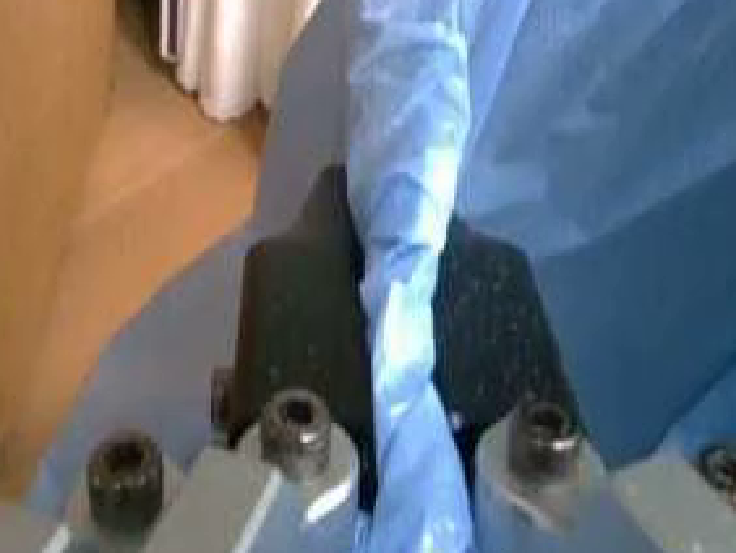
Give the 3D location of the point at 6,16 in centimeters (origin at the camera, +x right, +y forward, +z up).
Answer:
(-20.2, 45.1, 10.9)

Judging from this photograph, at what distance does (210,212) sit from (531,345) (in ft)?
1.979

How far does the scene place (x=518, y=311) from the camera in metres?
0.108

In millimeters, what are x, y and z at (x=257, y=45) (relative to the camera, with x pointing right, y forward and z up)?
(-96, 712, 149)

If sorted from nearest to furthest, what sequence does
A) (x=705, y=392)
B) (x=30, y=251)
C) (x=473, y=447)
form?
(x=473, y=447), (x=705, y=392), (x=30, y=251)

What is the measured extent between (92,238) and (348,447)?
1.960 feet

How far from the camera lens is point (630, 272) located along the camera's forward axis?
22.7cm

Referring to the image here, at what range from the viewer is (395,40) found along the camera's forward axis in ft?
0.362

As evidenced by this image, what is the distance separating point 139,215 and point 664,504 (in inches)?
24.81

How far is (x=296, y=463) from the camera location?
89mm

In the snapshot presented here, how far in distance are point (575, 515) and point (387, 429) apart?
21mm

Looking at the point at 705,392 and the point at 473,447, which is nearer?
the point at 473,447

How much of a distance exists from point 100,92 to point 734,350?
564 millimetres

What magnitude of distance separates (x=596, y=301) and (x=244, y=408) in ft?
0.511

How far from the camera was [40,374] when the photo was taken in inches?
22.72

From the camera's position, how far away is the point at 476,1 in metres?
0.119

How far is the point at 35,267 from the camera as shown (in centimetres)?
55.3

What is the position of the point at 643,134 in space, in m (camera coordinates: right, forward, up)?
(0.065, 0.206, 0.026)

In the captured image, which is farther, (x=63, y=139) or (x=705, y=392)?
(x=63, y=139)

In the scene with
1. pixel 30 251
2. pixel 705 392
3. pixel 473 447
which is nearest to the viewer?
pixel 473 447

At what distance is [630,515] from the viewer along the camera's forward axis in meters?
0.077

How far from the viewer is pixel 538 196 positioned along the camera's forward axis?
0.210m
